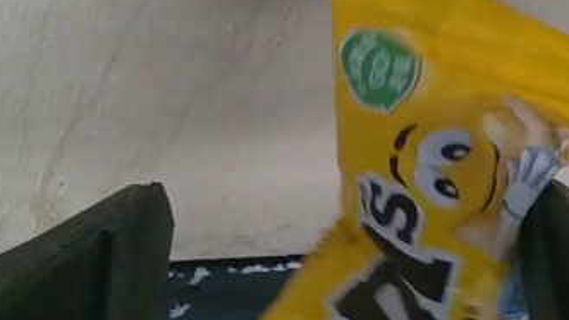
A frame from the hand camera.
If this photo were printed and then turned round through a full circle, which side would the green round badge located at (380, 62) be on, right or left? right
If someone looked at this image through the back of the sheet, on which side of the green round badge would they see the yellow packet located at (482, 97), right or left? left
